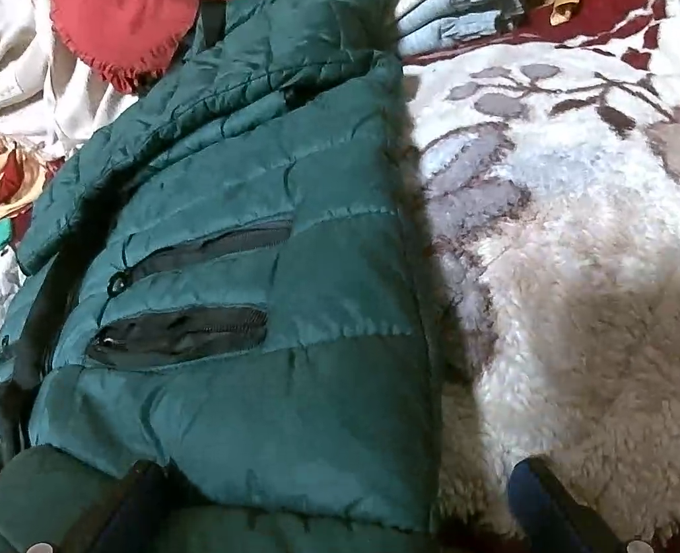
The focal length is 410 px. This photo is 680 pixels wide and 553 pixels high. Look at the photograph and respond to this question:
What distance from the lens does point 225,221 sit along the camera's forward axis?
0.572 feet

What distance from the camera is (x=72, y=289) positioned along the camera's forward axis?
0.241m

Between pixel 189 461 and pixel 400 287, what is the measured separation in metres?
0.078

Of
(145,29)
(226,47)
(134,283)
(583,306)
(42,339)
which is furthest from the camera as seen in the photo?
(145,29)

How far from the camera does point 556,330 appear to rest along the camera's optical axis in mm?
107

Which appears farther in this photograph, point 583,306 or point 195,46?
point 195,46

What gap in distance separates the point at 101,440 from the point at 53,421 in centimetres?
4.4

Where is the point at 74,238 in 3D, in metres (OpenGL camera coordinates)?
(-0.201, 0.037, -0.264)

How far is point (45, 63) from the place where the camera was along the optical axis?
510 mm

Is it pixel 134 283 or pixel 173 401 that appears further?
pixel 134 283

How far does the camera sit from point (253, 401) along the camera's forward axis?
0.103 metres

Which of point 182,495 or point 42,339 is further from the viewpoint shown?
point 42,339

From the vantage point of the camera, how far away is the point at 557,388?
0.099 meters

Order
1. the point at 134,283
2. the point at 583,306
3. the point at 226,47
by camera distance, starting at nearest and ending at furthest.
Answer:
the point at 583,306 → the point at 134,283 → the point at 226,47

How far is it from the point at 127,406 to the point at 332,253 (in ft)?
0.293

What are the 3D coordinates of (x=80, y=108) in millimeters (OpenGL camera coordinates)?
(-404, 290, -516)

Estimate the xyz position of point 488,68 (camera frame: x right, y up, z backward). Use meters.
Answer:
(0.094, 0.138, -0.228)

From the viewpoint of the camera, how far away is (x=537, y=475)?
81 millimetres

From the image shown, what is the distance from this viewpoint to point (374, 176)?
0.146 m

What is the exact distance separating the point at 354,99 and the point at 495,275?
0.431 feet

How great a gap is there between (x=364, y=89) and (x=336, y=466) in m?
0.200

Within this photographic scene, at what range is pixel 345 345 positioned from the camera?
10.6 cm

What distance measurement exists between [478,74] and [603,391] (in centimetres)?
20.8
